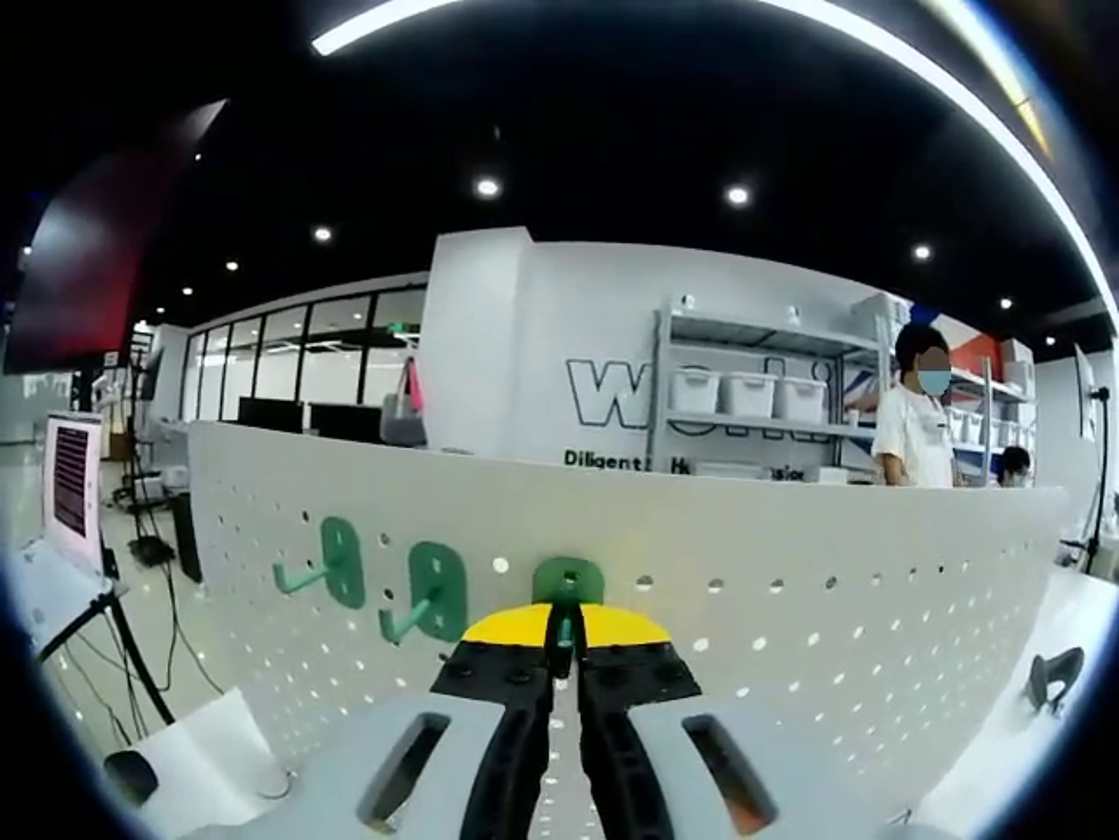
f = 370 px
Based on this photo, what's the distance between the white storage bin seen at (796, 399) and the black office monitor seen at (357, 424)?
3504 mm.
